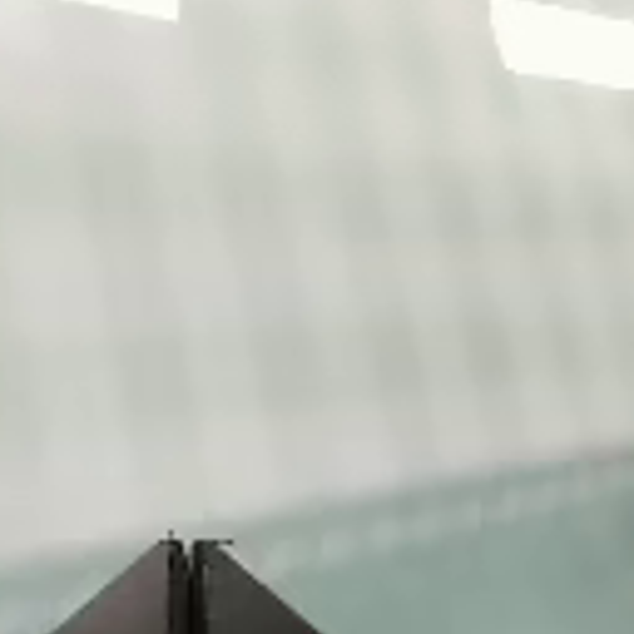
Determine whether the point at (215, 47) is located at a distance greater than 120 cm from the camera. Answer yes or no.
No.
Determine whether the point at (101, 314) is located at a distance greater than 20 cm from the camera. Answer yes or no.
Yes.
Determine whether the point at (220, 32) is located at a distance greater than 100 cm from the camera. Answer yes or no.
No.
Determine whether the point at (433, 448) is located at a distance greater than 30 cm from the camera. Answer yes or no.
Yes.
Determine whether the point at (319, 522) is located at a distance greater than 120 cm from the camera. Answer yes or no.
No.
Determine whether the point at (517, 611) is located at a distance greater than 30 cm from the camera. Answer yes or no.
Yes.
